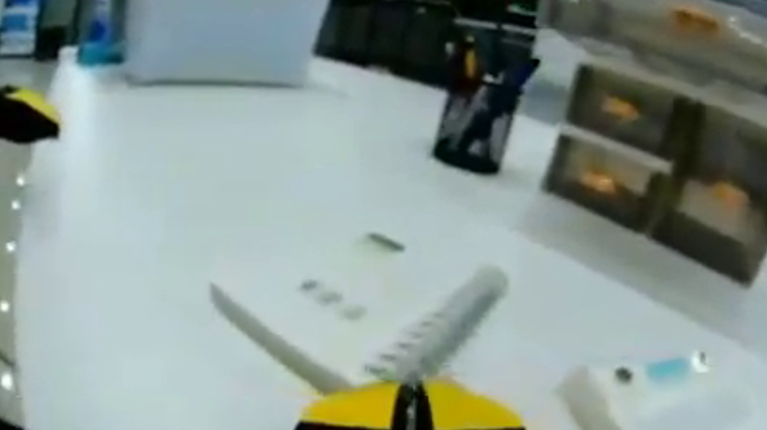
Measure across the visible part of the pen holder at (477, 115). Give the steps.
Actual size ≈ 7.1 cm
Opposite edges: (443, 116), (507, 133)
Size in pixels = √((507 - 443)² + (133 - 116)²) = 66 px
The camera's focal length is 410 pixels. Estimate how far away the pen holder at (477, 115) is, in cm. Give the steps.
Distance = focal length × actual size / size in pixels = 410 × 7.1 / 66 = 44.1 cm
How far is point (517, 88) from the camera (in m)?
0.403
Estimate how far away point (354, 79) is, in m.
1.074
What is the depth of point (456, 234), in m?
0.263
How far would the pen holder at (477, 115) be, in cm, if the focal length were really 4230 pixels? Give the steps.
Distance = focal length × actual size / size in pixels = 4230 × 7.1 / 66 = 455.0 cm
